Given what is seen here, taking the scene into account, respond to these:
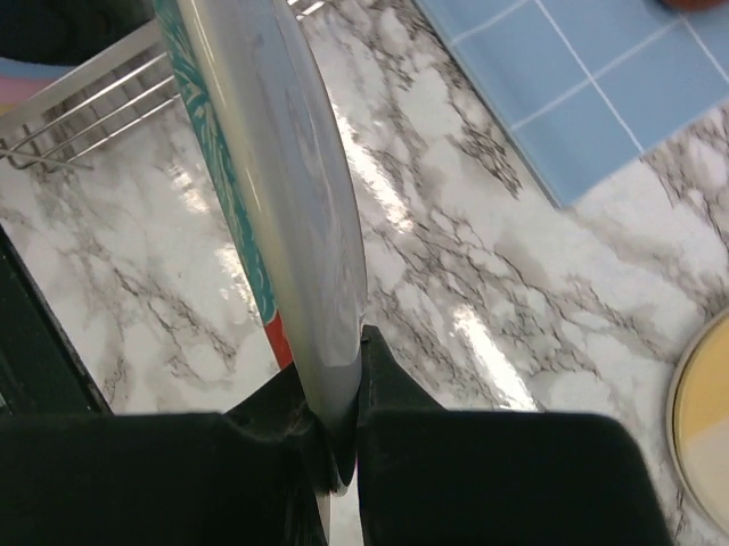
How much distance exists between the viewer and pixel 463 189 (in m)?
0.356

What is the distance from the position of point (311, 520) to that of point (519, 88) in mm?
360

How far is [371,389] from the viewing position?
9.0cm

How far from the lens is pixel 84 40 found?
0.296 meters

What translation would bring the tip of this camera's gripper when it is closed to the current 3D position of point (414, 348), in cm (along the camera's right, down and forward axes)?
(4.3, 3.9, 20.8)

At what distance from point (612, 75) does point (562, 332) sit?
20.6 centimetres

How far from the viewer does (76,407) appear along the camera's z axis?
0.376 m

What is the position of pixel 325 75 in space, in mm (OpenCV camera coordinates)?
(-35, -164, 364)

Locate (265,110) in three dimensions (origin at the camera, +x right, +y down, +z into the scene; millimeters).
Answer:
(-16, -25, 68)

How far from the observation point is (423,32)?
1.177 ft

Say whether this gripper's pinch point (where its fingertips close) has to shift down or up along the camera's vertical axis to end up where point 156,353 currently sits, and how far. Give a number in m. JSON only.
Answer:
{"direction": "down", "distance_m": 0.046}

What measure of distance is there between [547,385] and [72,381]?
39.3 cm

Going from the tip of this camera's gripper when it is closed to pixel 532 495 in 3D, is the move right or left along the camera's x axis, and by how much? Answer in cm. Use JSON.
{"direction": "right", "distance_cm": 1.7}

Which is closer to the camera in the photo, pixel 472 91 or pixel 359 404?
pixel 359 404

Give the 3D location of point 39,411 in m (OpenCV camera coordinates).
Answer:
(-0.280, 0.116, 0.377)

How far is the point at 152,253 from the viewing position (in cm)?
37.3

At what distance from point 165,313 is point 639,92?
0.420 meters

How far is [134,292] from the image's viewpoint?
374mm

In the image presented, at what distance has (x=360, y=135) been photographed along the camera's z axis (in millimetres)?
361

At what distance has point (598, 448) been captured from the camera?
0.033 meters

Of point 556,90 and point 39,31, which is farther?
point 556,90

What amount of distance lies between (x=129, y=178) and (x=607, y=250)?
1.297ft

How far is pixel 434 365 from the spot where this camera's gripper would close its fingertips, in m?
0.222

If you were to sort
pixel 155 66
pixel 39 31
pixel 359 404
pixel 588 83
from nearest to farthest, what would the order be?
pixel 359 404, pixel 39 31, pixel 588 83, pixel 155 66

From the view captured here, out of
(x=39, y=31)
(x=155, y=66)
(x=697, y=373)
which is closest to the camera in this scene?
(x=39, y=31)

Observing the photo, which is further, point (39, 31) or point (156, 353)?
point (156, 353)

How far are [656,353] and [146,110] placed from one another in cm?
45.9
